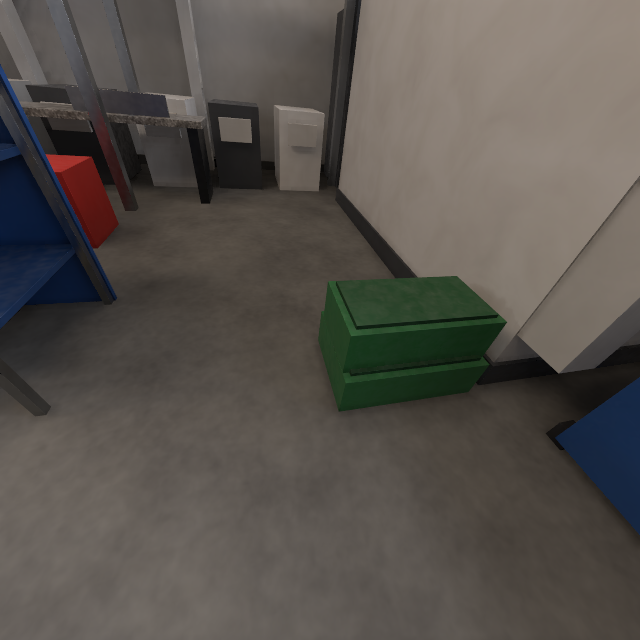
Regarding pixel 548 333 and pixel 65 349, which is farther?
pixel 65 349

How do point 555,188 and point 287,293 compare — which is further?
point 287,293

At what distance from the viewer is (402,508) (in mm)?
964

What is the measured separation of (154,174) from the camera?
334.4cm

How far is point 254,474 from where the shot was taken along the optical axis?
3.300ft

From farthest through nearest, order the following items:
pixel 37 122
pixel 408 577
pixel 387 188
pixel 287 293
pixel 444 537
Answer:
1. pixel 37 122
2. pixel 387 188
3. pixel 287 293
4. pixel 444 537
5. pixel 408 577

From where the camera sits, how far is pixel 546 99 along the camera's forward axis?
101.7 cm

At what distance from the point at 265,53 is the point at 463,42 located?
3.613m

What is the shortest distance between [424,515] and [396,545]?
0.147 meters

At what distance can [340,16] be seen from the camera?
11.232 feet

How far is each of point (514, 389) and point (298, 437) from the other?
1.171 m

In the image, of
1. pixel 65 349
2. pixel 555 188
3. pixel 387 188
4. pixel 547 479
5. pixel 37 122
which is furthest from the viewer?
pixel 37 122

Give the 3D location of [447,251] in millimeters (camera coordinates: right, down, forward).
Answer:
(764, -411, 1603)

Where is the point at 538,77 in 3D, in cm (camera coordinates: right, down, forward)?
(84.9, -94.2, 103.9)

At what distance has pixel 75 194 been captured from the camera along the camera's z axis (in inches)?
75.49

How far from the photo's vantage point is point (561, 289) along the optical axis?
1023 millimetres

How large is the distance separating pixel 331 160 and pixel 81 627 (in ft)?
15.013

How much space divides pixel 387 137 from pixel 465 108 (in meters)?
0.916

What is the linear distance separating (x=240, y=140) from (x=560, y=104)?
322.8 cm

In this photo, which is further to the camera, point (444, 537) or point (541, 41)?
point (541, 41)

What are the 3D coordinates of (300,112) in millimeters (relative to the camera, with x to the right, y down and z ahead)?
(-237, -2517, 3244)

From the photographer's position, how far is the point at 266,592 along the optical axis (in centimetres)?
77.5

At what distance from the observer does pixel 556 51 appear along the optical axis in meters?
0.974
